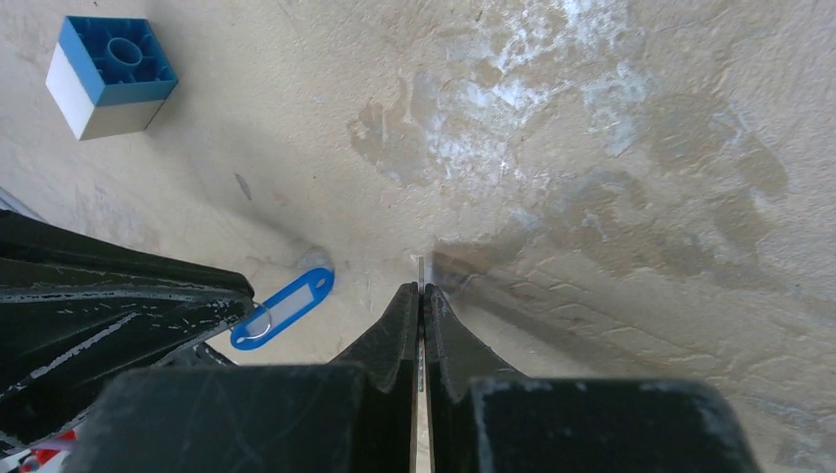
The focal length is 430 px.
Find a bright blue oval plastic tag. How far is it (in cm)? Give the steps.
Position in the image: (303, 295)
Endpoints: (233, 345), (333, 273)
Apparent size = √((333 − 233)² + (345 − 273)²) = 123 px
Physical size ≈ 5.1 cm
Distance = focal length × physical size ÷ apparent size = 430 × 5.1 ÷ 123 = 17.8 cm
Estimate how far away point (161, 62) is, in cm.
20.2
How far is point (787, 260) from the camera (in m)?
0.098
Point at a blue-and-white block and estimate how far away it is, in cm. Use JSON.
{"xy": [111, 78], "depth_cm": 19.2}
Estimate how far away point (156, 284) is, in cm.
14.2
